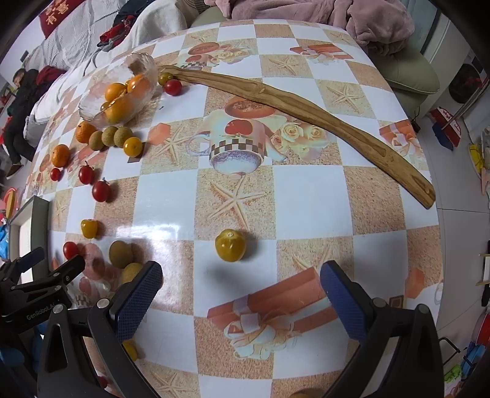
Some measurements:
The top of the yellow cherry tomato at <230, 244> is 1.8 cm above the table.
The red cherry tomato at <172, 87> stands 1.7 cm high.
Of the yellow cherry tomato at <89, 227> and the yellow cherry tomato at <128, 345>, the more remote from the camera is the yellow cherry tomato at <89, 227>.
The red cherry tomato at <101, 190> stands 1.9 cm high.
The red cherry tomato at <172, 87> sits 18.4 cm from the camera.
